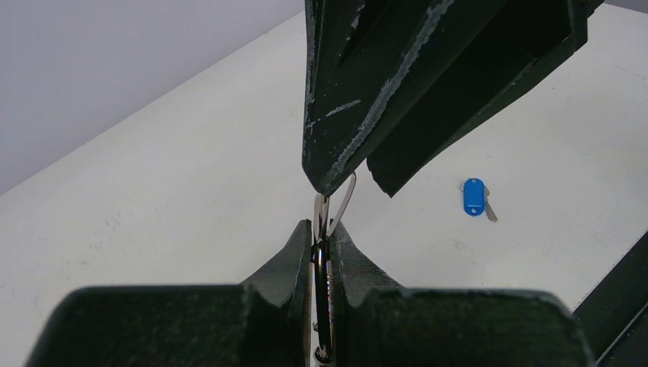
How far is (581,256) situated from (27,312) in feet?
2.191

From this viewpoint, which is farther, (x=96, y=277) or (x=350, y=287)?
(x=96, y=277)

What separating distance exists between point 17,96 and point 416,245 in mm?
654

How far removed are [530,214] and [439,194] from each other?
100 millimetres

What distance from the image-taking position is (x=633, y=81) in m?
0.437

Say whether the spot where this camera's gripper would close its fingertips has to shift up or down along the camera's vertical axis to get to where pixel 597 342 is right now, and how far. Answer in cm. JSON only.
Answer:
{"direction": "down", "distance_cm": 12.0}

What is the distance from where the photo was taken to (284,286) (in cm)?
7.7

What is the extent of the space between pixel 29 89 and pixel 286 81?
1.367 feet

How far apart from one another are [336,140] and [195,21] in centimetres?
64.9

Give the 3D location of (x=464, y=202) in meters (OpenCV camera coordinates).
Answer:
(0.160, 0.018, 0.388)

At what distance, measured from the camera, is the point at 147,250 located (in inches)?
17.72

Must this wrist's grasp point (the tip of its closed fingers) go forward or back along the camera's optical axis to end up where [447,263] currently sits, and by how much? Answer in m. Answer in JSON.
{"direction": "forward", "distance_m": 0.207}

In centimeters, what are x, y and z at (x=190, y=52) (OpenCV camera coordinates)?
(-27.1, -26.5, 64.9)

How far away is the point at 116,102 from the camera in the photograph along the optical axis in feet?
2.037

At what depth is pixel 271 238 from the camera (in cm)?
41.9

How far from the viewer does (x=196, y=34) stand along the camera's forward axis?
2.082ft

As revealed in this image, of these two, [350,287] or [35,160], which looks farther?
[35,160]

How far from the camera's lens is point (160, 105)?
2.117 ft

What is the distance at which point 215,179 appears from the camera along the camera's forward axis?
0.500m

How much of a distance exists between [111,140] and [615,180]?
77.5 cm

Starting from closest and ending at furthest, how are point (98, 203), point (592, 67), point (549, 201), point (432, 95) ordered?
point (432, 95) < point (549, 201) < point (592, 67) < point (98, 203)

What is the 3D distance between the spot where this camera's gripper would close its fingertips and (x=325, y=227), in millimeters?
21

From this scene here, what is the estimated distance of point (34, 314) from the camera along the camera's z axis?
42.9cm

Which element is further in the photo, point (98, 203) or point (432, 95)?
point (98, 203)

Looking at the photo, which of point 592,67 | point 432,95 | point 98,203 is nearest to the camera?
point 432,95

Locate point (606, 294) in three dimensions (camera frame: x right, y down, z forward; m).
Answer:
(0.264, 0.102, 0.310)

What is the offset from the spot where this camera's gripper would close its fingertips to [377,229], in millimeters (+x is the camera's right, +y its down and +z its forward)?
(61, 33, 246)
